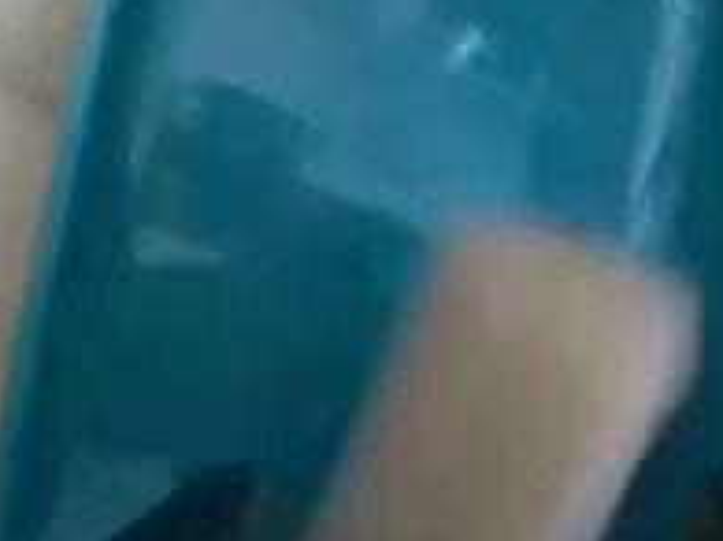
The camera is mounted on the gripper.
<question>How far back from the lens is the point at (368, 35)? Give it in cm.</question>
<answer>16.1</answer>
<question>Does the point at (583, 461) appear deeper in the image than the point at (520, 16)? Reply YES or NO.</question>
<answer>NO</answer>
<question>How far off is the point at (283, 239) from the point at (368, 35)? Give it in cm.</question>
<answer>2.9</answer>
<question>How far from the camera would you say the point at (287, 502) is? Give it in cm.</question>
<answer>16.0</answer>
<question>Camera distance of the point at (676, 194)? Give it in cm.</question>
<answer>17.6</answer>
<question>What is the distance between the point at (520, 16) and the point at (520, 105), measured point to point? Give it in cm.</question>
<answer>1.2</answer>
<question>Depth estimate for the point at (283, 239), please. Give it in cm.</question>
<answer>15.9</answer>
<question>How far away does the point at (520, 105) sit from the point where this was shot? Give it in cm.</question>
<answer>16.9</answer>
